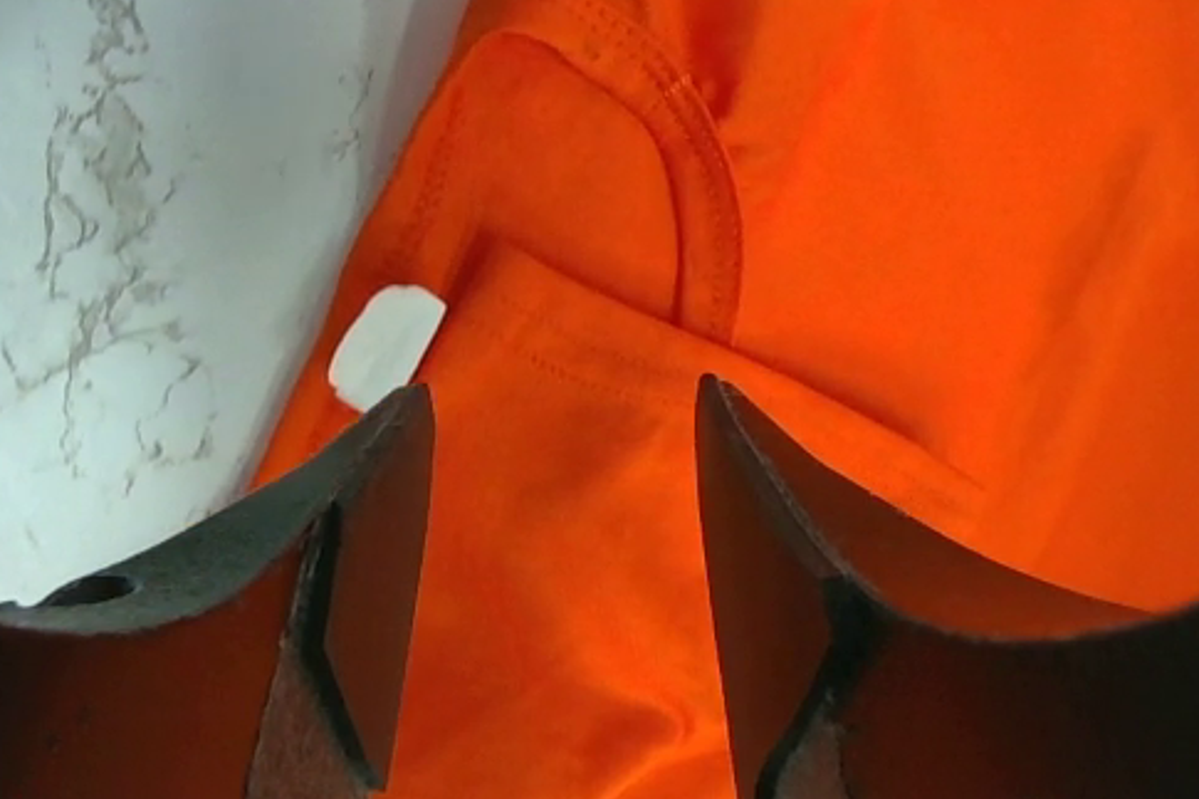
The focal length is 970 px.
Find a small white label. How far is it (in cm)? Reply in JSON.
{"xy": [384, 347], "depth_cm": 19.4}
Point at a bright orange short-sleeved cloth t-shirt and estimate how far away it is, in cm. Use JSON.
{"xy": [893, 87], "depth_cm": 23.8}
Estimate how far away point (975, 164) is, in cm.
25.2
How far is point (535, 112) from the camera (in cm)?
19.8
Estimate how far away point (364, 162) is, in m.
0.191
